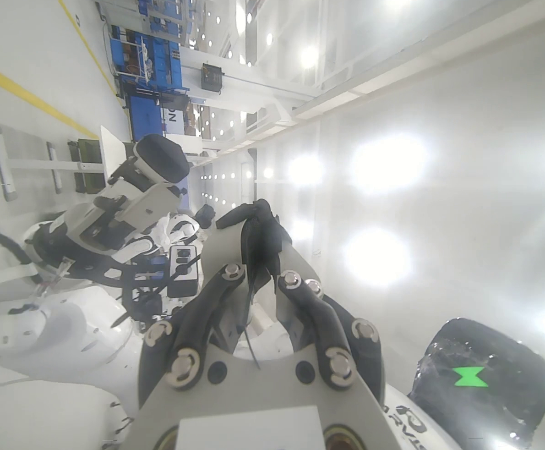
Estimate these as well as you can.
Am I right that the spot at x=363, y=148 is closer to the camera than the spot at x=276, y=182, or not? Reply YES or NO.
YES
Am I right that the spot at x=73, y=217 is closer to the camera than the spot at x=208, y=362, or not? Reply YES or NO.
NO
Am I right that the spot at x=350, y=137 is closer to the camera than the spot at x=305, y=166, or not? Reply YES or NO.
YES
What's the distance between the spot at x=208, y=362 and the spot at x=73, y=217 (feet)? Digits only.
0.7
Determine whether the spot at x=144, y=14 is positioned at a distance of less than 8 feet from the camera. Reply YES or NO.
NO
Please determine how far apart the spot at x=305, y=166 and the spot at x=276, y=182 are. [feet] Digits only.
3.7
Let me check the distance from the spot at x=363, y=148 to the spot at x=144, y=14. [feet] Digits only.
15.9
